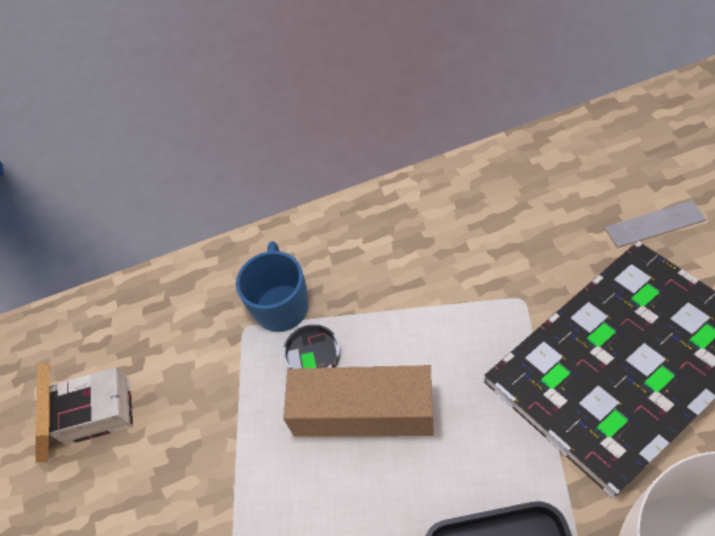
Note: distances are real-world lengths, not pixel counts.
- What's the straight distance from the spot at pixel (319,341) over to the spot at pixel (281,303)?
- 7.2 cm
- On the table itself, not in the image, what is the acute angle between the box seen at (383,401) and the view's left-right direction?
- 1 degree
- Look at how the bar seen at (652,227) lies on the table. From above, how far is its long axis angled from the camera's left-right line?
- 16 degrees
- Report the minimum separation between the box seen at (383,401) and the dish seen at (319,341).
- 0.9 cm
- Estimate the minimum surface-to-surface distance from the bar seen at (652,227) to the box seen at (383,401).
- 28.0 cm
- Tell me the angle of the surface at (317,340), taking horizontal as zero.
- 1 degree
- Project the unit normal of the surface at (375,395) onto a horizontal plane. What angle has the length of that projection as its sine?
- 0 degrees
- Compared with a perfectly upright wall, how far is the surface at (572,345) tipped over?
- 90 degrees
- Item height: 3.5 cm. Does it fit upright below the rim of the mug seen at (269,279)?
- yes
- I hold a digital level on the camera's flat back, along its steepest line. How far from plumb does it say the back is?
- 55 degrees
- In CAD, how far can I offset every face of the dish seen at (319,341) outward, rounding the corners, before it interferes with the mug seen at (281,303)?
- 1.0 cm
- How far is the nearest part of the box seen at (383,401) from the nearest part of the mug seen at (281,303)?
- 7.4 cm
